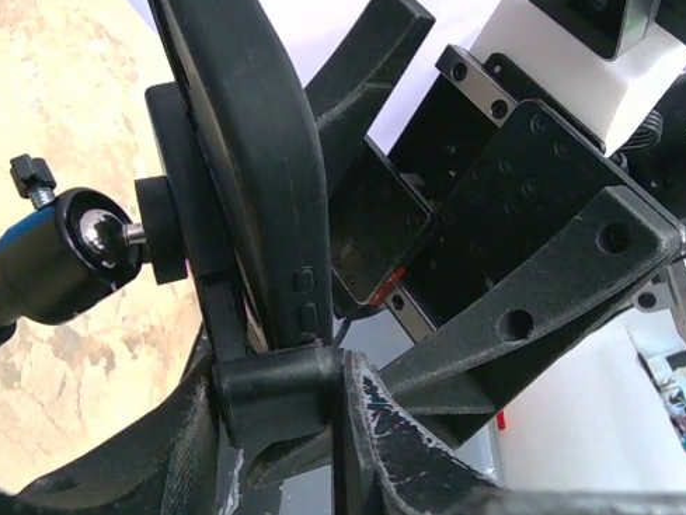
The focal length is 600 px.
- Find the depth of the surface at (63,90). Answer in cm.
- 47.5 centimeters
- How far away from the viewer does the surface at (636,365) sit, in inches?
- 113.6 inches
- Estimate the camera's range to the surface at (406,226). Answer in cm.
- 21.4 centimeters
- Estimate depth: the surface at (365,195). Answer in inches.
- 8.9 inches
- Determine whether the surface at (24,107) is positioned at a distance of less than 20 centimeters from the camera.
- No
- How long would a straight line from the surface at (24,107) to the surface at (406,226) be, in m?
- 0.346 meters
